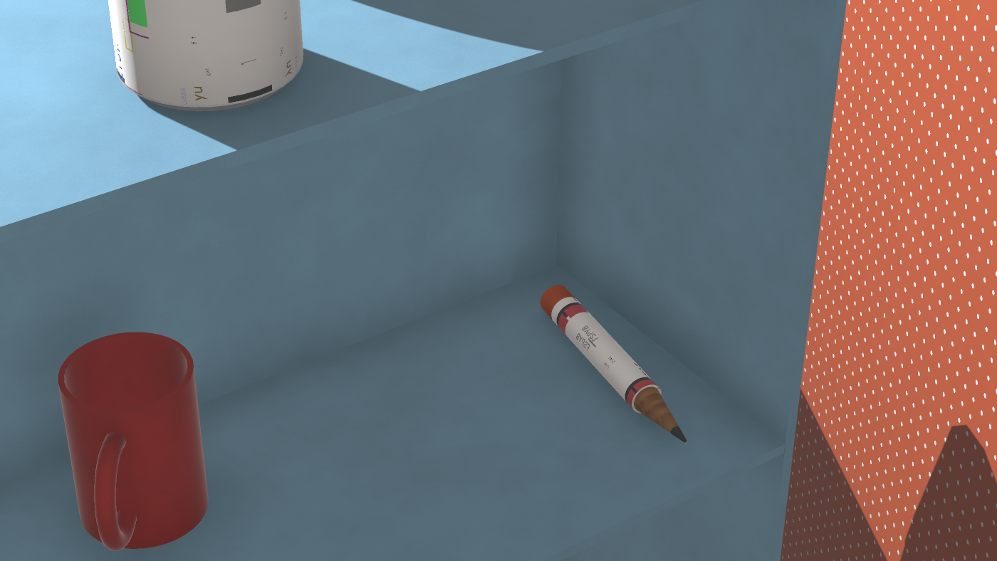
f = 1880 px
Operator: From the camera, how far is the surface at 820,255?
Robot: around 71.9 inches
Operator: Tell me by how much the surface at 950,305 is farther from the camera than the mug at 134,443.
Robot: around 24.0 inches
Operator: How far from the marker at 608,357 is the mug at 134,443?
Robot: around 10.9 inches
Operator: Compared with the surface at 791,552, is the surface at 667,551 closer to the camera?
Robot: yes
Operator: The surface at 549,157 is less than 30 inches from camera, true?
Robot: no
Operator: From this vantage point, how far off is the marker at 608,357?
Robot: around 41.1 inches
